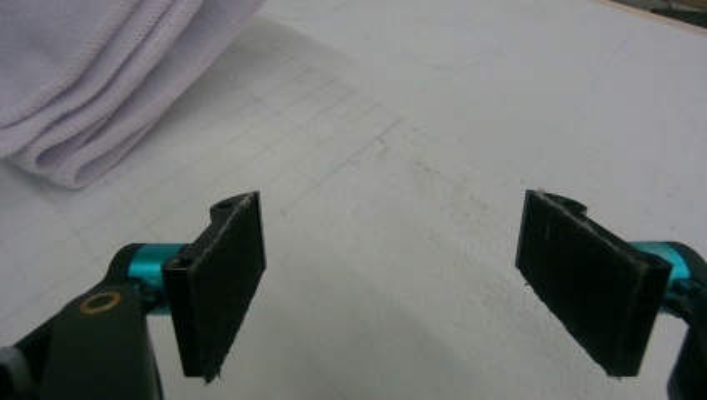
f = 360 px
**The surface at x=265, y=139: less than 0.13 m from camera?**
no

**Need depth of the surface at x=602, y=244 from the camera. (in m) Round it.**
0.07 m

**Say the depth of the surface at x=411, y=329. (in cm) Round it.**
14 cm

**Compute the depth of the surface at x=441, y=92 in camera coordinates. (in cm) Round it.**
24 cm

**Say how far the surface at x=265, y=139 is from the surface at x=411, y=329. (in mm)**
128 mm

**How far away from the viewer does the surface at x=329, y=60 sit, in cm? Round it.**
26 cm

